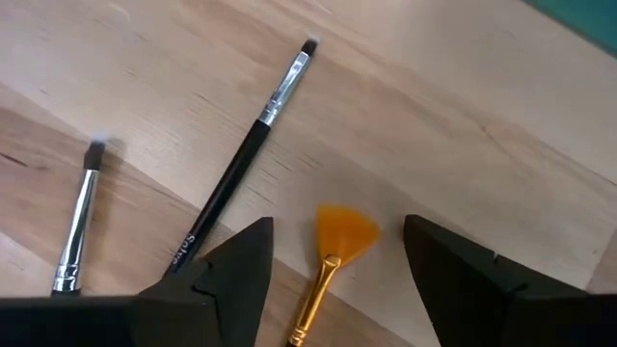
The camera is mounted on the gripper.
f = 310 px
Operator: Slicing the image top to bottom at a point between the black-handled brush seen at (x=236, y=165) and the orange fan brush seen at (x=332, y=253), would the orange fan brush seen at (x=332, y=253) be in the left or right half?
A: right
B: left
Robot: A
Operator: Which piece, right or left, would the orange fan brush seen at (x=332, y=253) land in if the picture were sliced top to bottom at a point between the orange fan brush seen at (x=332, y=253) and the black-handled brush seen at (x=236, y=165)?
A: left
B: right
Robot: B
